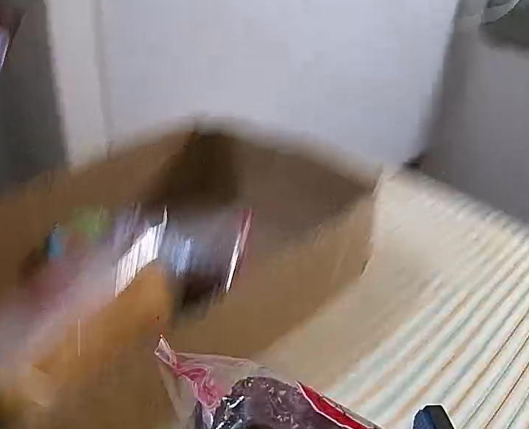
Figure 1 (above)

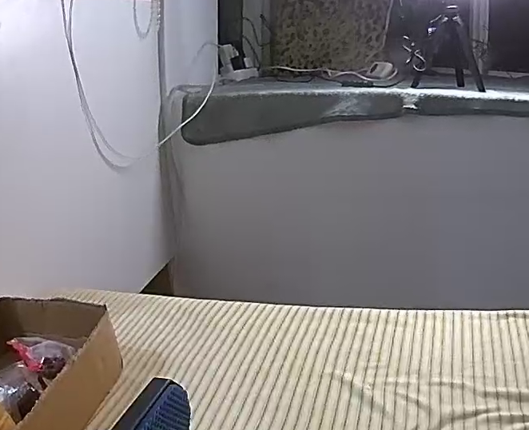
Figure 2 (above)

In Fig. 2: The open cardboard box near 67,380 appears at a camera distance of 0.326 meters.
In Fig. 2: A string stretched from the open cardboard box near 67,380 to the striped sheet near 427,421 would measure 0.266 meters.
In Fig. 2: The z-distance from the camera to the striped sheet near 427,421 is 0.323 meters.
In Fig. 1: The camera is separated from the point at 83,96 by 0.320 meters.
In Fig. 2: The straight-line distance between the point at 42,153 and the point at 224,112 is 0.379 meters.
